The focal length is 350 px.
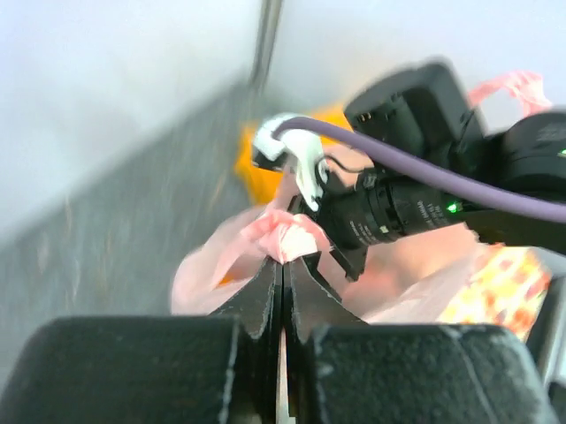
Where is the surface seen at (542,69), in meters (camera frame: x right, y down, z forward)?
(0.340, -0.193, 0.458)

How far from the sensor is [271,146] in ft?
0.91

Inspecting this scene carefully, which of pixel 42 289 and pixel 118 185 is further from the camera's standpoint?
pixel 118 185

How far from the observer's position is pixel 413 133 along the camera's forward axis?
236 millimetres

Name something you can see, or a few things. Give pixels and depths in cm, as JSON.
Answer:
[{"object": "orange cloth", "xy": [262, 186], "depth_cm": 59.5}]

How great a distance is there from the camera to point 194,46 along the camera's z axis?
1.803 ft

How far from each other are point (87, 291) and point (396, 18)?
0.60 m

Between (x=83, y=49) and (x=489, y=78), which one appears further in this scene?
(x=489, y=78)

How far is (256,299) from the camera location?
92 mm

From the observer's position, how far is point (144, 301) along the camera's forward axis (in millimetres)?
489

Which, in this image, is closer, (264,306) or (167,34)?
(264,306)

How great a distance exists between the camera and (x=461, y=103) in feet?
0.78

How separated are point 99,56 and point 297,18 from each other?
350 mm

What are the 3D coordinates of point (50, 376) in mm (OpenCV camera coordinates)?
(-21, 14, 30)

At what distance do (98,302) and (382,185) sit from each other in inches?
16.47

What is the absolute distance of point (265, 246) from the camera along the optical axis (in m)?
0.13

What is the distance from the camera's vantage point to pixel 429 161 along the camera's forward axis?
239 mm

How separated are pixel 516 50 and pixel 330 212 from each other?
37.9cm
